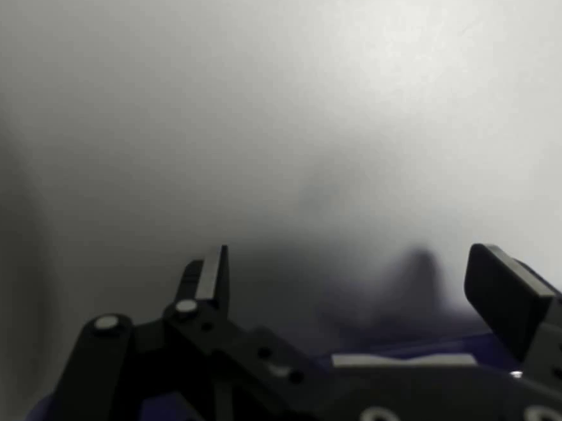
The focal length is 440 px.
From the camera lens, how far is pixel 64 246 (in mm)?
178

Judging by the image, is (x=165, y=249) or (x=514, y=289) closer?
(x=514, y=289)

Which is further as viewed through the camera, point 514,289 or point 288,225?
point 288,225

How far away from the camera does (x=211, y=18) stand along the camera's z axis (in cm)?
16.8

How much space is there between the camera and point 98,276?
0.18m

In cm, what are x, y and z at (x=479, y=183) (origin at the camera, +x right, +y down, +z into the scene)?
(7.9, -1.1, 17.9)

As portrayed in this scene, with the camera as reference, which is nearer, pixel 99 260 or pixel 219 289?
pixel 219 289

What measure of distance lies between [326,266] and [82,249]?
10.2 centimetres

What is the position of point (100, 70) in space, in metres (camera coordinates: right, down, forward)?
(-0.072, -0.055, 0.170)

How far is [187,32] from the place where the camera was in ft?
0.55

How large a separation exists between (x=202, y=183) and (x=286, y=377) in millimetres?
108

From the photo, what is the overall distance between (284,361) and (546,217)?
0.14m

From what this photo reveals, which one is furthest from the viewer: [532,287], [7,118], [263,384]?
[7,118]

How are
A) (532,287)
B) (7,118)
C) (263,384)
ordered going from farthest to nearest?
(7,118)
(532,287)
(263,384)

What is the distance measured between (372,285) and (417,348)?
30 mm

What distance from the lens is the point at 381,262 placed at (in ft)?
0.60

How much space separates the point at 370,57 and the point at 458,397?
0.13 meters

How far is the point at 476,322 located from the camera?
0.19 meters

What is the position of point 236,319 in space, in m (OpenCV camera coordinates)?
(-0.019, 0.046, 0.185)

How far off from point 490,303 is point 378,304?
0.153 ft

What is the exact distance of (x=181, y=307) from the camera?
0.11 meters

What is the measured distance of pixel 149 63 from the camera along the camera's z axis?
6.69 inches

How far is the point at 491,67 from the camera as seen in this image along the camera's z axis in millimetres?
174
